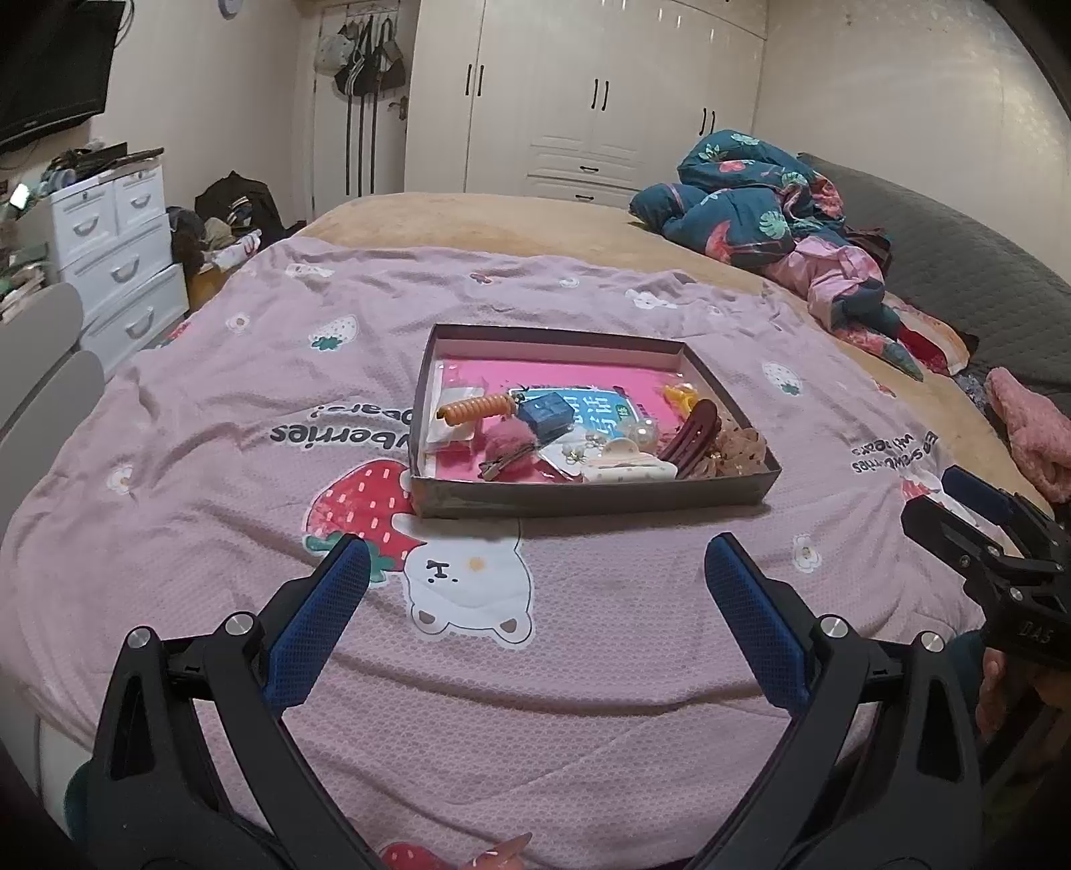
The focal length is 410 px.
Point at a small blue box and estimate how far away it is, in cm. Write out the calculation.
Pixel: (548, 415)
Opposite edges: (533, 398), (562, 433)
Size in pixels = sqrt((562 - 533)**2 + (433 - 398)**2) = 45 px
True size ~ 4.0 cm
Distance from the camera = focal length * true size / size in pixels = 410 * 4.0 / 45 = 36.4 cm
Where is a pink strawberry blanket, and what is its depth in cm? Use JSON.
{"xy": [596, 714], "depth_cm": 18.0}
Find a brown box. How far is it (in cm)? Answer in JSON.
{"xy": [452, 500], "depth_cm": 26.9}
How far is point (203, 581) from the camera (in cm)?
19.1
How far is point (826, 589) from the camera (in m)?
0.249
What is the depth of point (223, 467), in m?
0.268
